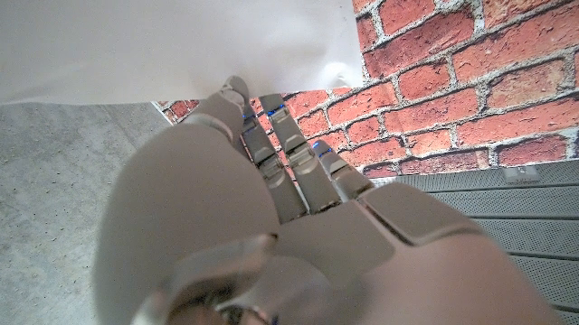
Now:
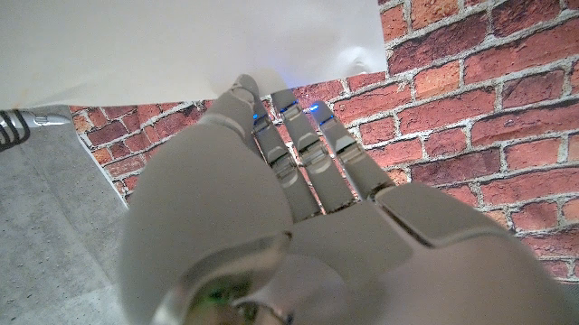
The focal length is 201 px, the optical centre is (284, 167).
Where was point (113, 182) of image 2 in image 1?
[164, 112]
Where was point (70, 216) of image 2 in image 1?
[135, 143]
